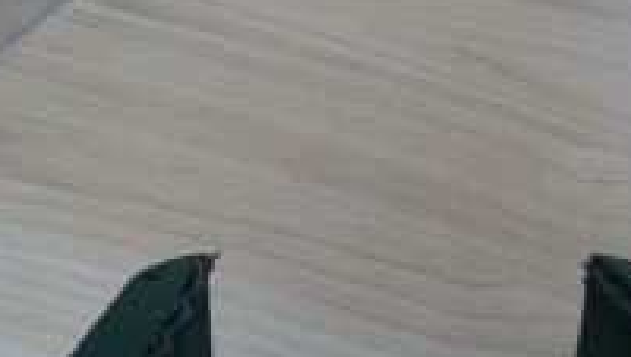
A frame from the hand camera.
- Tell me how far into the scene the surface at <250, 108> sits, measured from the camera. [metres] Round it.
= 0.23
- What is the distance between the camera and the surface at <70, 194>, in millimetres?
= 205
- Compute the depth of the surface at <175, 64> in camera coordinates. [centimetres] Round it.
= 24
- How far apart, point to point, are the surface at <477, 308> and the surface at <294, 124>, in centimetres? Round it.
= 8
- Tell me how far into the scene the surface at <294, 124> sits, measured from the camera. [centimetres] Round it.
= 22
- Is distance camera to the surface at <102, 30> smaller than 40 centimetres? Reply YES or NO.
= YES
